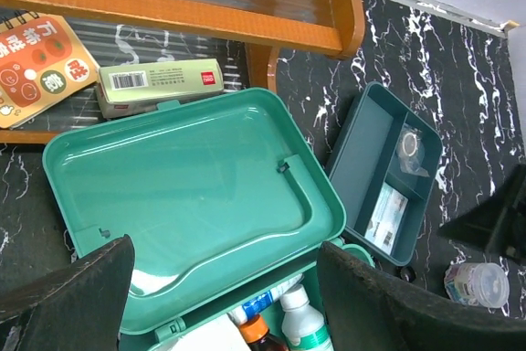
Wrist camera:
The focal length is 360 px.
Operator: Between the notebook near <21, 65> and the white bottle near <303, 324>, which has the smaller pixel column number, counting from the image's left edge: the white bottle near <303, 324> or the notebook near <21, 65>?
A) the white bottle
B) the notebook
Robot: B)
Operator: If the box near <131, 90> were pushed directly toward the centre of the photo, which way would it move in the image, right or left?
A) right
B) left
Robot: A)
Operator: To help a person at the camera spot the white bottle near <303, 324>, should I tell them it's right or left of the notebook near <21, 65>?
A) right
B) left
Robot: A)
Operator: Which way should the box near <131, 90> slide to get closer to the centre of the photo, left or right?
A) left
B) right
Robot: B)
